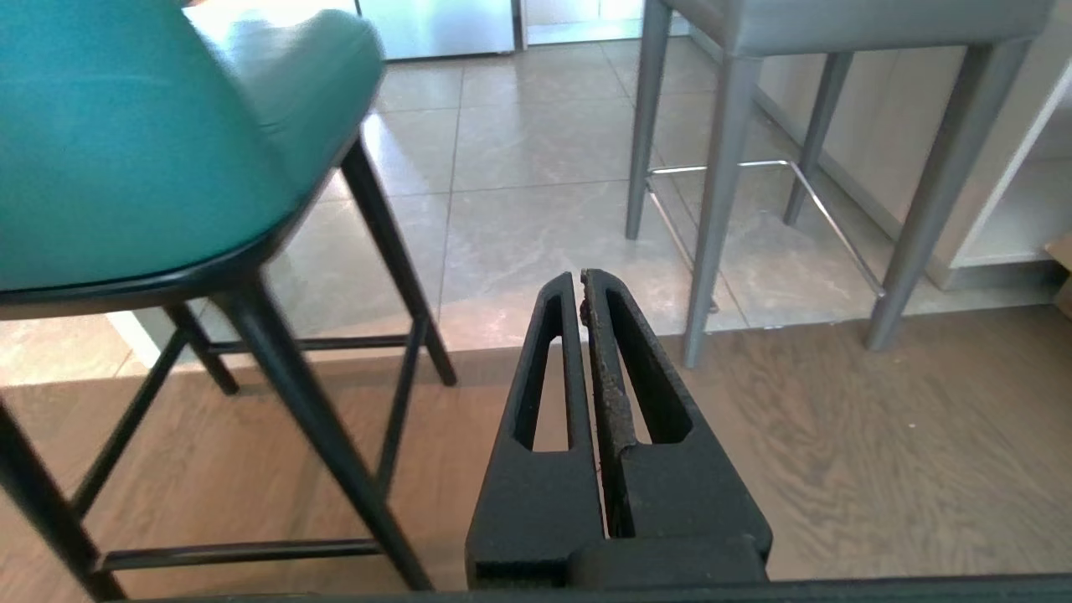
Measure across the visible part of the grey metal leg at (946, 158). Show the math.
Real size ≈ 45.4 cm
Opposite edges: (871, 319), (1000, 44)
Size in the image = √((1000 - 871)² + (319 - 44)²) = 304 px
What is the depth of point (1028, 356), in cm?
96.0
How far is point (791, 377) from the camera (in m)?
0.946
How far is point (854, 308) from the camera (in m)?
1.063
